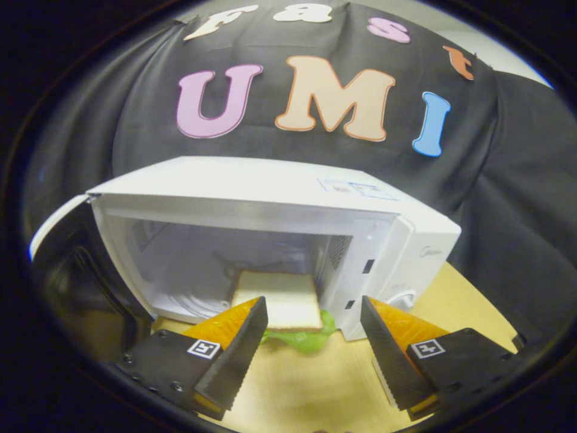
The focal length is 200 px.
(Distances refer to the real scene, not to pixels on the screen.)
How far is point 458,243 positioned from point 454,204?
270mm

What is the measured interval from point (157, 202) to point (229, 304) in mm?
209

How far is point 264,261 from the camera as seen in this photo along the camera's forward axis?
0.377 m

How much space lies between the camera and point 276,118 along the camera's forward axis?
0.504 meters

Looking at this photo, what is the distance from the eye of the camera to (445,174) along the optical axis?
0.573m

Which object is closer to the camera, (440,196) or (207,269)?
(207,269)

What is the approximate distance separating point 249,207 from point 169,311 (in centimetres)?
24.2

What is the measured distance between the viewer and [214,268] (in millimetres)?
333

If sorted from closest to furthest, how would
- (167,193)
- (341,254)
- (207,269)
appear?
1. (167,193)
2. (341,254)
3. (207,269)

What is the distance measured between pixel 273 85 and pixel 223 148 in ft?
0.889

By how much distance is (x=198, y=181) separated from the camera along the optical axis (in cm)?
18.4

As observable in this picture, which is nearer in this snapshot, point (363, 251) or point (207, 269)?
point (363, 251)

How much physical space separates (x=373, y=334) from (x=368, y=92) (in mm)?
669

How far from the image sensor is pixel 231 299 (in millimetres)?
273

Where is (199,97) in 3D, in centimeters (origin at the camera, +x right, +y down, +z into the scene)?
(-31.1, -44.2, 46.1)

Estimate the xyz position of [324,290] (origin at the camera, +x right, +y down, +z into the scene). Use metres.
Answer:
(0.047, 0.114, 0.242)

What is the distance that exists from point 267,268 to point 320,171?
0.228 meters

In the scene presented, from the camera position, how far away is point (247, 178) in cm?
21.6

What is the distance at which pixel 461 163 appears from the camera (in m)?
0.540

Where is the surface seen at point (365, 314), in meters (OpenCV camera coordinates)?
(0.054, 0.082, 0.116)

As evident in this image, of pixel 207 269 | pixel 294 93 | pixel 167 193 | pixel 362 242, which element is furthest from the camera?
pixel 294 93

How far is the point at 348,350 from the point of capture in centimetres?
22.0
